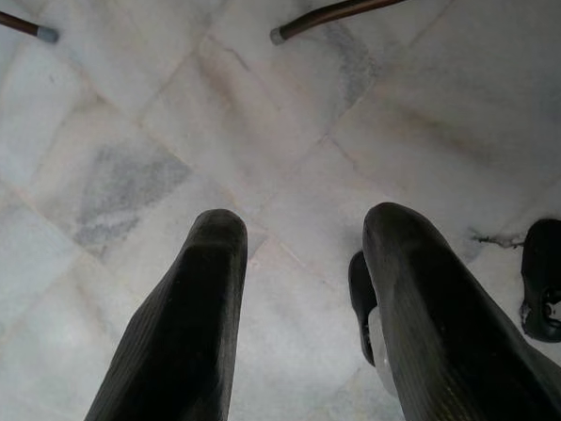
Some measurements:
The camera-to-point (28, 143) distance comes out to 72.2 cm.
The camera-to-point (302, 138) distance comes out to 65.5 cm.
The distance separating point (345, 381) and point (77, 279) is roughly 52.9 cm.
